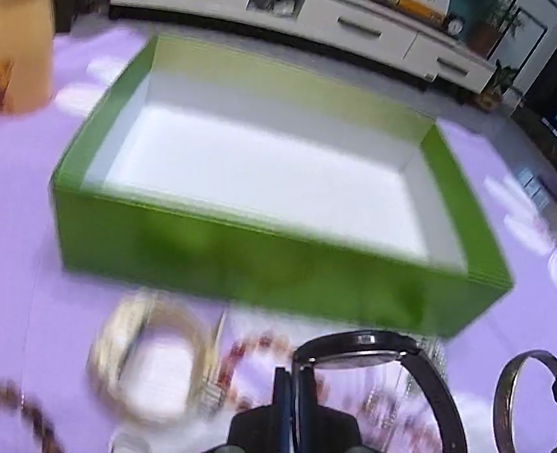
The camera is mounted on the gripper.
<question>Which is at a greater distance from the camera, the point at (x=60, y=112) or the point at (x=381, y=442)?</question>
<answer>The point at (x=60, y=112).</answer>
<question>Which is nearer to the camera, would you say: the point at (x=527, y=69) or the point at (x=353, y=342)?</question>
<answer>The point at (x=353, y=342).</answer>
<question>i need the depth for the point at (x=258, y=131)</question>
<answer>375 millimeters.</answer>
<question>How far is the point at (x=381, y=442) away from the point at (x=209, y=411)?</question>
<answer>101 millimeters.</answer>
